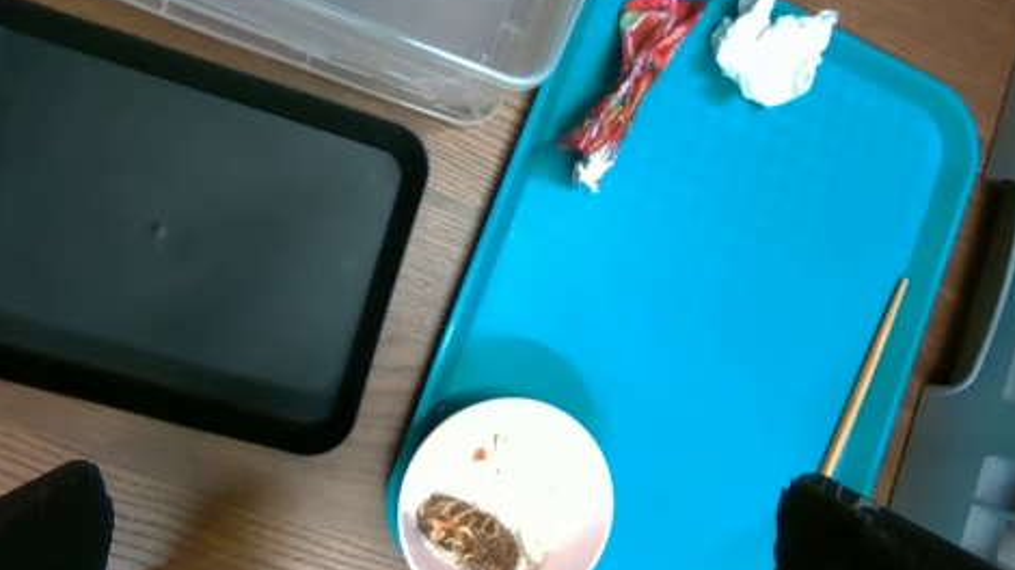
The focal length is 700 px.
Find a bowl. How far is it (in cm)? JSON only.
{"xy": [515, 456], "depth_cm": 41.2}
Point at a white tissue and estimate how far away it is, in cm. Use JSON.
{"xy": [769, 55], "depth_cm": 42.9}
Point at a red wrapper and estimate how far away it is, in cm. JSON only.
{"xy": [657, 22], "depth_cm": 42.4}
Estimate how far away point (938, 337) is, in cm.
48.5
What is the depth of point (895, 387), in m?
0.463
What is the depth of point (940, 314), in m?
0.486
